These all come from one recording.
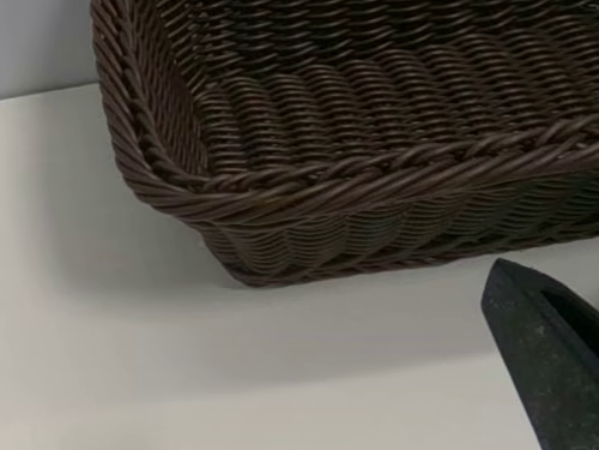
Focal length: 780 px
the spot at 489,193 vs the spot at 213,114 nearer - The spot at 489,193.
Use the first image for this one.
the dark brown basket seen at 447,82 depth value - 0.42 metres.
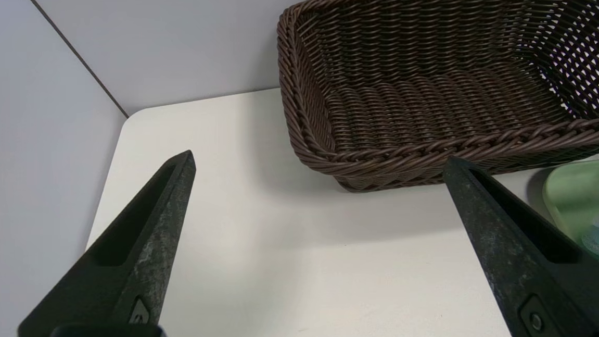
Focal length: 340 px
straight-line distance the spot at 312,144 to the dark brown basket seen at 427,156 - 0.08 metres.
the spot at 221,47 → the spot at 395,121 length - 0.21 metres.
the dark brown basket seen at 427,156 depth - 0.22 metres.
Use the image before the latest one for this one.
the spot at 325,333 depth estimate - 0.34 metres.
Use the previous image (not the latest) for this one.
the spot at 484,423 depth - 0.31 metres.
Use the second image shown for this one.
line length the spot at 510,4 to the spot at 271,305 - 0.36 metres.
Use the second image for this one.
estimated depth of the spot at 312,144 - 0.24 metres.
